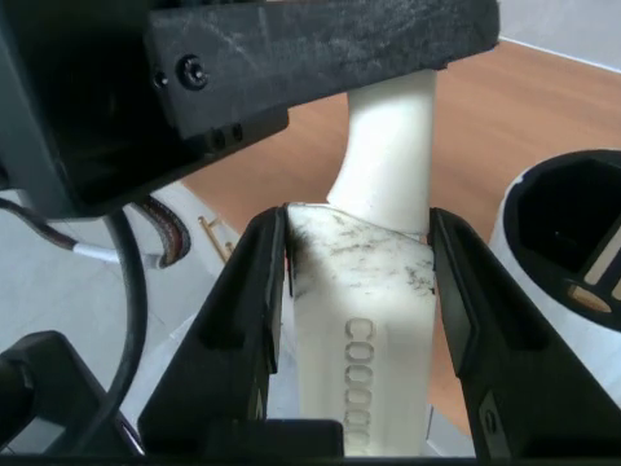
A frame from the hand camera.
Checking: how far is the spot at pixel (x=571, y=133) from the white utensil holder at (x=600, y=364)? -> About 49 cm.
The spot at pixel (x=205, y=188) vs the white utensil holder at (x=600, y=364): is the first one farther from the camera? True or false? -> True.
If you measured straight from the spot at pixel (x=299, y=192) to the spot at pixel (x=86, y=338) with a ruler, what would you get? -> About 88 cm.
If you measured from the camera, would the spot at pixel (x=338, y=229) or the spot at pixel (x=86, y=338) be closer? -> The spot at pixel (x=338, y=229).
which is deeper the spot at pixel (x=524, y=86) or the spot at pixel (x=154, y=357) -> The spot at pixel (x=154, y=357).
